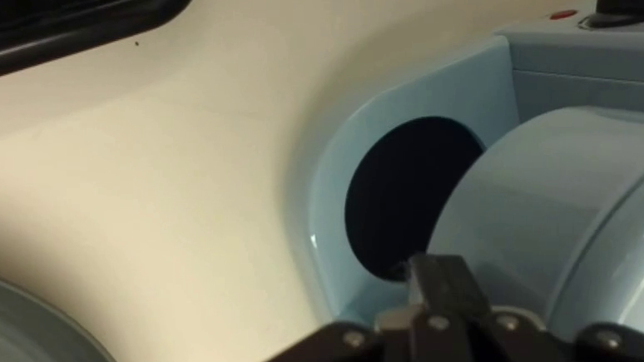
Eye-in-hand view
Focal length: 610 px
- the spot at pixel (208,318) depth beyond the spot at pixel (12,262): 44 mm.
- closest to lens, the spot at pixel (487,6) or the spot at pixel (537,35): The spot at pixel (537,35).
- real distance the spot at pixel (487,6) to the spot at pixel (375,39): 70 mm.
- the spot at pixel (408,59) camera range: 330 mm.
